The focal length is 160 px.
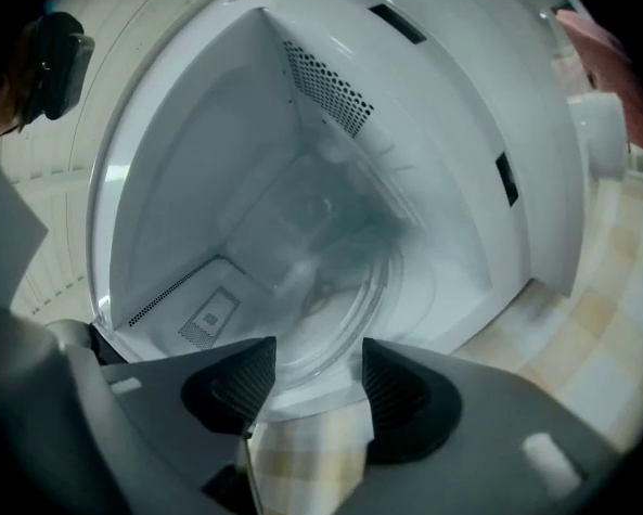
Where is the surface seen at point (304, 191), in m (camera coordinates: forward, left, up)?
(0.267, 0.029, 0.113)

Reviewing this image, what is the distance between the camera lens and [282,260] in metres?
0.333

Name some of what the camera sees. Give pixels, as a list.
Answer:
- glass turntable plate (337, 272)

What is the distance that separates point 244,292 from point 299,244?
15.3 cm

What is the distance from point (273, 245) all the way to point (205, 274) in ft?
0.455

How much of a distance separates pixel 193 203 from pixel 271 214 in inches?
5.40

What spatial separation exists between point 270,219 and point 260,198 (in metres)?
0.041

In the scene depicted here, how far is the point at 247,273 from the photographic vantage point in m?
0.332

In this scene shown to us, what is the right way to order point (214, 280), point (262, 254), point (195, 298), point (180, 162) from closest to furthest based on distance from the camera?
point (180, 162) → point (195, 298) → point (214, 280) → point (262, 254)

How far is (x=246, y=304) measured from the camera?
306 mm

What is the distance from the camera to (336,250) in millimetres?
292

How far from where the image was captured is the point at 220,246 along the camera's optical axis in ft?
0.933

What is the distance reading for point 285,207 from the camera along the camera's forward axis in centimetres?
27.8

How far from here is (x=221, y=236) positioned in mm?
270

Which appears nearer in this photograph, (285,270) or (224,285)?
(224,285)

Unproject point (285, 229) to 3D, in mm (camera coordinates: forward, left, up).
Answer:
(300, 67, 53)

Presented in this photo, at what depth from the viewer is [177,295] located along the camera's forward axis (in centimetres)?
18.8

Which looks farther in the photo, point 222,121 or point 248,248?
point 248,248
